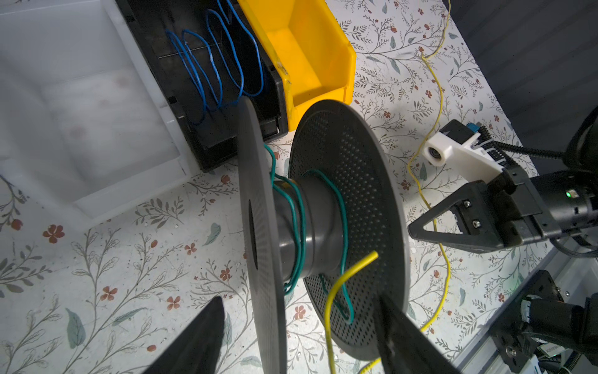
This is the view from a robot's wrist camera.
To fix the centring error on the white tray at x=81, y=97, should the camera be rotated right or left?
left
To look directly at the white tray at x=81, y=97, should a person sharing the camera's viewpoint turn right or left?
left
